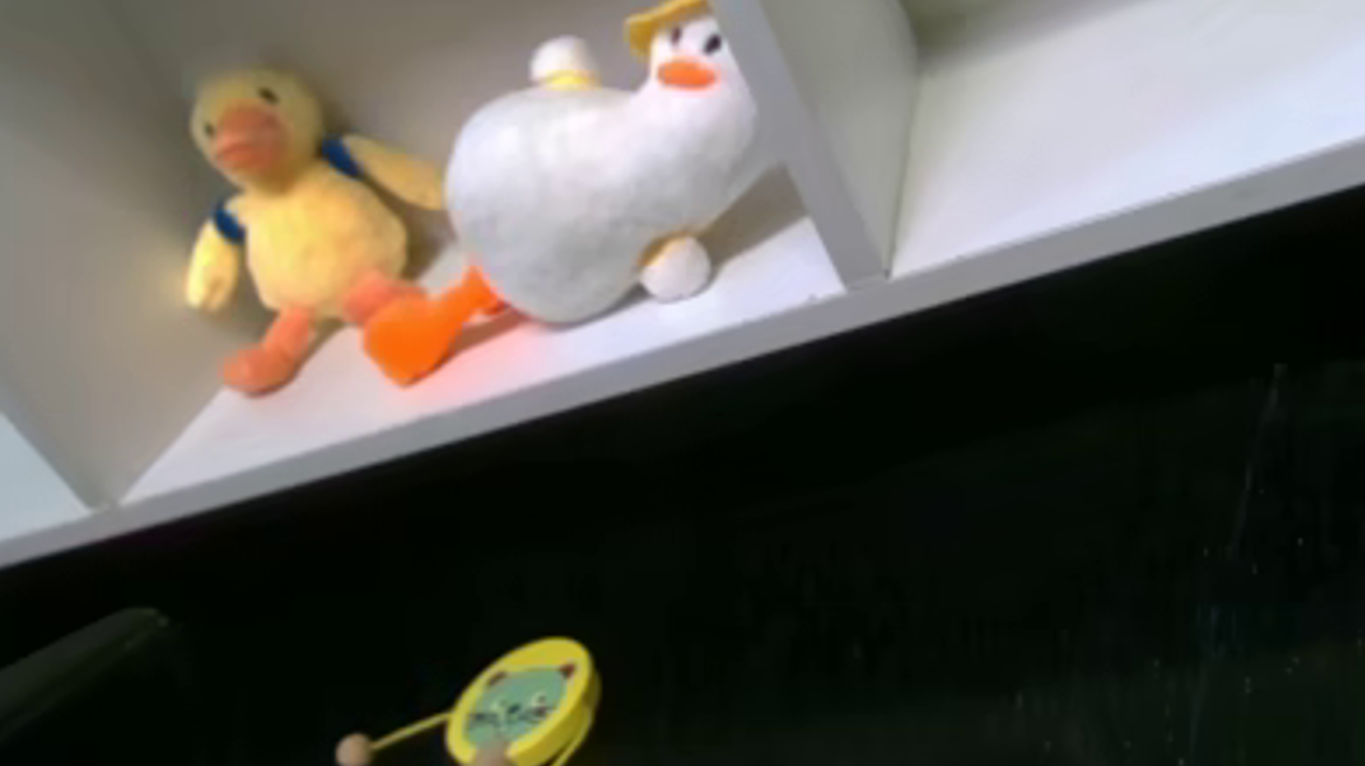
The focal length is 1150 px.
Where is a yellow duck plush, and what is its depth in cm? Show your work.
Position in the image: (309, 229)
Edges: (203, 228), (402, 236)
Span in the image = √((402 - 203)² + (236 - 228)²) = 199 px
Physical span ≈ 8.6 cm
Depth = focal length × physical span / span in the image = 1150 × 8.6 / 199 = 49.7 cm
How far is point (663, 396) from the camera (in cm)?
49.3
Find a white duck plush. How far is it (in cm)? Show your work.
Position in the image: (596, 173)
Edges: (504, 97), (598, 311)
Span in the image = √((598 - 504)² + (311 - 97)²) = 234 px
Physical span ≈ 7.5 cm
Depth = focal length × physical span / span in the image = 1150 × 7.5 / 234 = 36.9 cm
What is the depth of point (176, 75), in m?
0.52
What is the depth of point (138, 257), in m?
0.47
